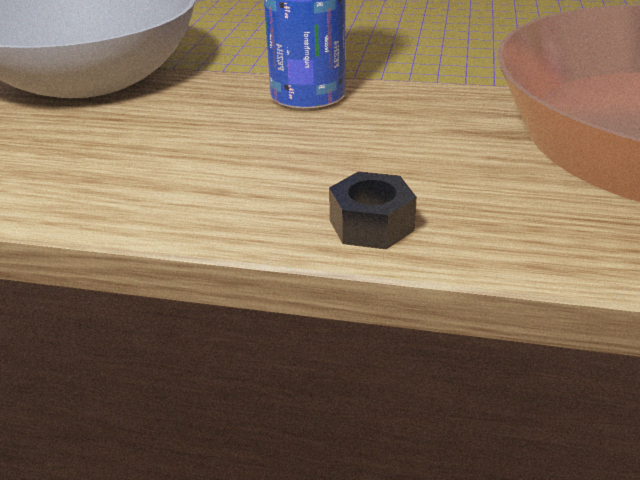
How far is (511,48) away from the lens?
45.3 cm

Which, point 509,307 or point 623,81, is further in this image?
point 623,81

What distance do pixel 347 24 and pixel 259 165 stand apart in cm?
26.4

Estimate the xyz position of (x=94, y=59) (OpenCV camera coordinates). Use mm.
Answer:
(-145, -116, 449)

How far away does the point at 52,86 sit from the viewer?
0.466 m

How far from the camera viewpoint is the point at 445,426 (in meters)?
1.084

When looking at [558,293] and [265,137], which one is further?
[265,137]

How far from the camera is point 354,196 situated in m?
0.360

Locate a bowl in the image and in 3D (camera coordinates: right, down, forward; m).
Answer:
(88, 58), at (-0.148, -0.116, 0.446)

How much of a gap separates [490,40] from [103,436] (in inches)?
32.98

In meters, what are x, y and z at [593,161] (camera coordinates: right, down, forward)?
(0.144, -0.041, 0.369)

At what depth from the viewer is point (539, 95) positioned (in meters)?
0.474

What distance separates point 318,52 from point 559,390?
0.873 m

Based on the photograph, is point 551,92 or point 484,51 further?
point 484,51

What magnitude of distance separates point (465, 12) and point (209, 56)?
24.6 cm

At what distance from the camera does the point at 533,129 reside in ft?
1.339

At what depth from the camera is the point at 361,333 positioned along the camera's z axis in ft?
4.141

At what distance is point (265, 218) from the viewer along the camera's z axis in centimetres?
36.8
